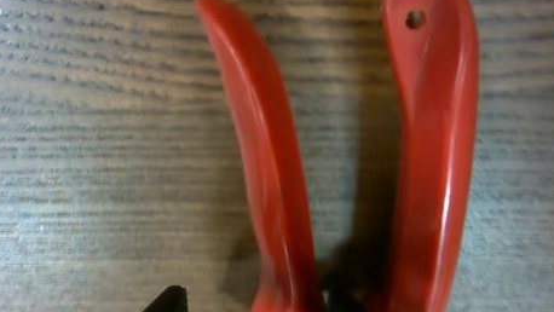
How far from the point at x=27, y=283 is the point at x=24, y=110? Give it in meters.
I get 0.052 meters.
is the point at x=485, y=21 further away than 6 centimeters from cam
yes
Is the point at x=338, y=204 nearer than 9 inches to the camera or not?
yes
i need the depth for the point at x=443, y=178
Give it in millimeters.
Estimated at 82 millimeters.
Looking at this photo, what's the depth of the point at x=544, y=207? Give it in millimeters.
Somewhere near 106 millimeters.
